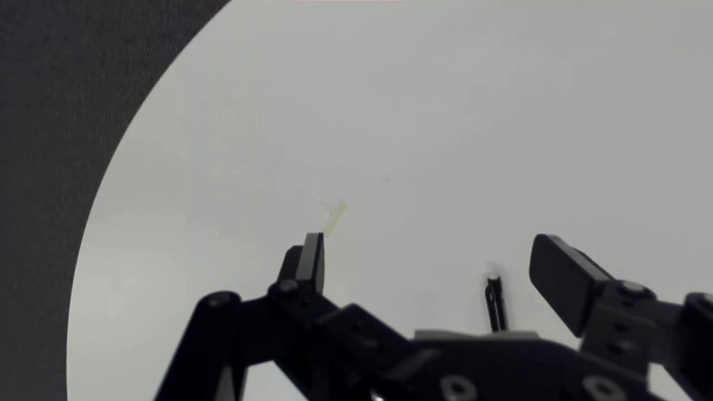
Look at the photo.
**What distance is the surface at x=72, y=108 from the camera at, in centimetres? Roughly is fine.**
123 centimetres

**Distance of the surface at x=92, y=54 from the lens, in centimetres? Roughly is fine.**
119 centimetres

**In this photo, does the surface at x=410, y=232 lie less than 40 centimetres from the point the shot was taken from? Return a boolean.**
true

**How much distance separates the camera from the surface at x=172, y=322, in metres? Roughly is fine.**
0.43 metres

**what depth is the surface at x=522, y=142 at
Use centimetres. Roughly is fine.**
25 centimetres

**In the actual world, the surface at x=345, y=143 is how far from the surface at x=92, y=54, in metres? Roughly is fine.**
1.26 metres

